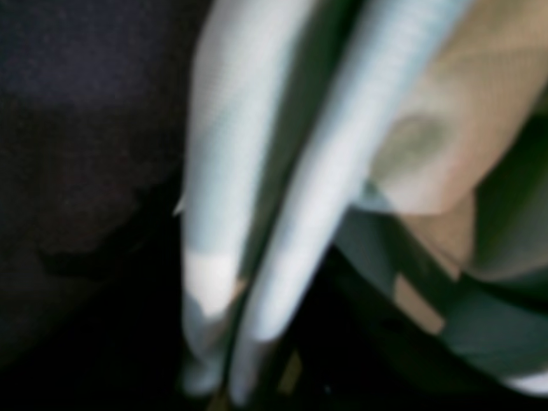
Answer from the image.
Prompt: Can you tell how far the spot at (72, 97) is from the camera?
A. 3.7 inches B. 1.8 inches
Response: A

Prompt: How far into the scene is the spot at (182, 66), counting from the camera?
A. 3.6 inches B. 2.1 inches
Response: A

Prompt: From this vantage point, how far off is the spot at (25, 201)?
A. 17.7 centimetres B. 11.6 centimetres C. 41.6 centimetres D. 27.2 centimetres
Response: B

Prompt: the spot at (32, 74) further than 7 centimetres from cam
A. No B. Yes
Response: B

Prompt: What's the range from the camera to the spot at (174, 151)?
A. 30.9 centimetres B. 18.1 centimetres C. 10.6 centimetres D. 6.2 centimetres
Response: C

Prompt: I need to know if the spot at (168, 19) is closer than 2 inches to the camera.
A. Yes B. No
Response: B

